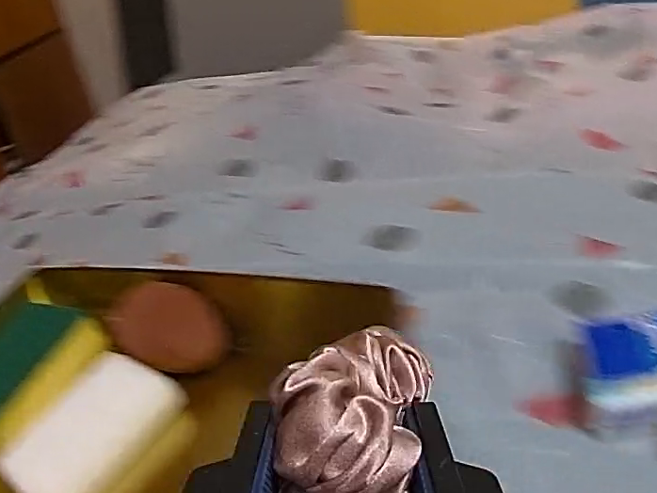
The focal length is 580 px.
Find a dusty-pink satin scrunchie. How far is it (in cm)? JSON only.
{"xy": [349, 456], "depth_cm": 9.1}
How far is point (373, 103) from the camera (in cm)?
63.7
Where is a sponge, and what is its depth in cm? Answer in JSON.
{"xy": [15, 362], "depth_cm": 31.0}
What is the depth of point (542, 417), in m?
0.252
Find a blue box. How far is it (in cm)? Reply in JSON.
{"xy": [655, 372], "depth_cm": 22.8}
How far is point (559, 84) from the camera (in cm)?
62.2
